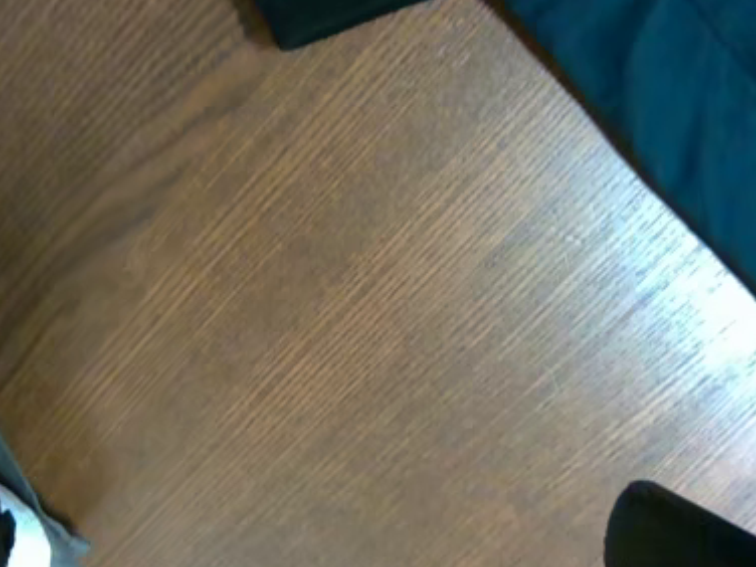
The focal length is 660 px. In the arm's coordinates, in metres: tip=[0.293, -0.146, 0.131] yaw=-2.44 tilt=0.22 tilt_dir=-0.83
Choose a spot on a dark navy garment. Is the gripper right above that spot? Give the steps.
Dark navy garment: pixel (746, 33)
Where the gripper would land: (311, 287)
Offset right in the picture ≈ 0.143 m
Offset up in the picture ≈ 0.087 m
Picture right, in the arm's axes = (cos(yaw), sin(yaw)) = (cos(-2.44), sin(-2.44)) = (-0.764, -0.645)
Picture up, in the arm's axes = (-sin(yaw), cos(yaw)) = (0.645, -0.764)
Move = offset right × picture right + offset up × picture up = 0.143 × (-0.764, -0.645) + 0.087 × (0.645, -0.764) = (-0.053, -0.159) m
Goal = tip + move = (0.293, -0.146) + (-0.053, -0.159) = (0.240, -0.305) m
Distance to move = √((-0.053)² + (-0.159)²) = 0.168 m
Lined up (within 0.02 m)? 0.168 ≥ 0.02, so no
